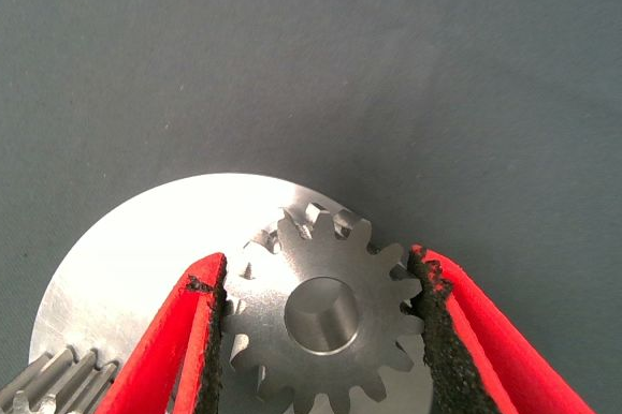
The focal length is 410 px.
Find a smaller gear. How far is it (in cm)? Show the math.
Pixel: (322, 327)
Opposite edges: (260, 396), (370, 252)
Size in pixels = √((370 - 260)² + (396 - 252)²) = 181 px
Actual size ≈ 3.5 cm
Distance from the camera = focal length × actual size / size in pixels = 410 × 3.5 / 181 = 7.9 cm
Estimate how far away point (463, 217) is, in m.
0.14
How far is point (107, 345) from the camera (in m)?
0.13
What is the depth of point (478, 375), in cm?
6.4
